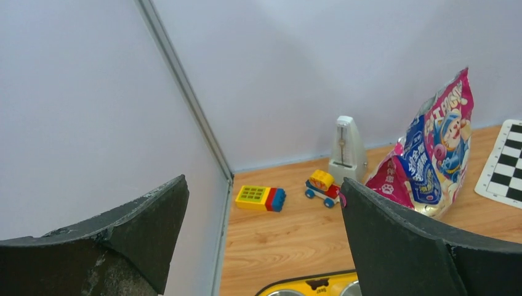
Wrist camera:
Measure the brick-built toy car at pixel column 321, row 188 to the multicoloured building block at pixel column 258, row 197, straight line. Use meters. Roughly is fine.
about 0.19 m

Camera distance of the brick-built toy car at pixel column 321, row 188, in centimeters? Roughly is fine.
about 72 cm

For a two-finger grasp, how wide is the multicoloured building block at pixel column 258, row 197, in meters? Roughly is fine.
about 0.07 m

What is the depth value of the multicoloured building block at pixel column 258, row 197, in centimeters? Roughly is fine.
about 79 cm

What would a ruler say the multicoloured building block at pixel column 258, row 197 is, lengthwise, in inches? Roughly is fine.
about 6 in

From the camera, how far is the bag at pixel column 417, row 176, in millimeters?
about 479 mm

